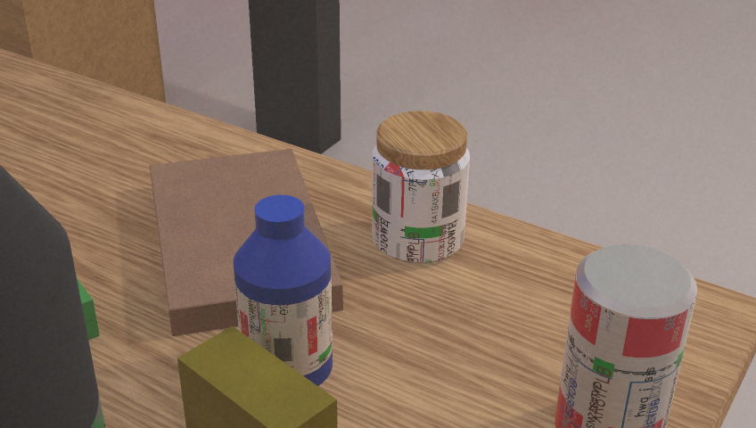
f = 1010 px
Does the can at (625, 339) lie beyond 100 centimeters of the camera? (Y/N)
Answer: N
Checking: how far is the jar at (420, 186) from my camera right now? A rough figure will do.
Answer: 73 centimeters.
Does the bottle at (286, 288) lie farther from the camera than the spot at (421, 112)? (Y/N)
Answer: N
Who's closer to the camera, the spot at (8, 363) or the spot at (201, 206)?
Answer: The spot at (8, 363) is closer to the camera.
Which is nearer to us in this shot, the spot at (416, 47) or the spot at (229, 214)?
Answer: Pretty sure it's the spot at (229, 214).
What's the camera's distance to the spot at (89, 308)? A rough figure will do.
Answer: I'd estimate 68 centimeters.
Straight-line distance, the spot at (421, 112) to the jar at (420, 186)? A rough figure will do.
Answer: The distance is about 7 centimeters.
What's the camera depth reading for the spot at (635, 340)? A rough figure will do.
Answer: It's roughly 55 centimeters from the lens.
